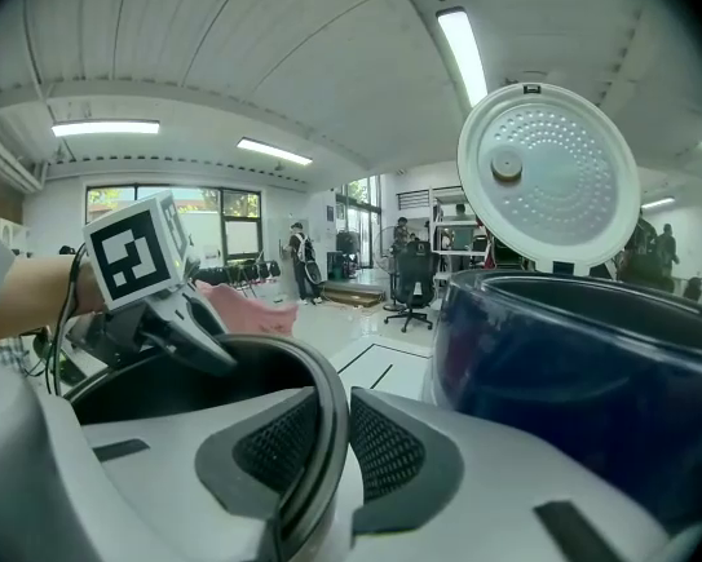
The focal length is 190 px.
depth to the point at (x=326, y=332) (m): 2.55
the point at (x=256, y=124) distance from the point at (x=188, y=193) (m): 2.12
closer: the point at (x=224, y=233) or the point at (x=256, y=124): point at (x=256, y=124)
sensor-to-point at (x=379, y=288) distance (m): 4.08
